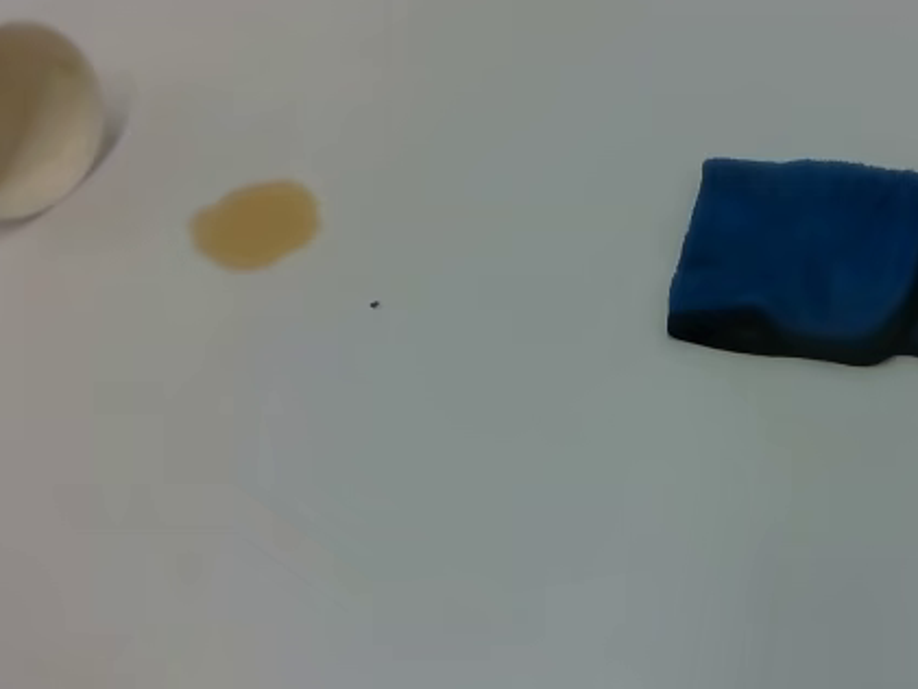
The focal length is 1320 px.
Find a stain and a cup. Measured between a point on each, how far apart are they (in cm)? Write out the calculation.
Stain: pixel (256, 223), depth ≈ 62.4 cm
Cup: pixel (18, 116), depth ≈ 63.6 cm
Offset across the image ≈ 12.7 cm
Depth offset = 63.6 − 62.4 = 1.2 cm
Distance = √(offset across the image² + depth offset²) = √(12.7² + 1.2²) = 12.8 cm
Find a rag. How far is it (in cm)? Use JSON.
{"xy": [814, 260], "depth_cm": 59.6}
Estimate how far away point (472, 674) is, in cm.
50.4
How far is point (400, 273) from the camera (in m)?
0.608
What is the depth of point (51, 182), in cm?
63.7
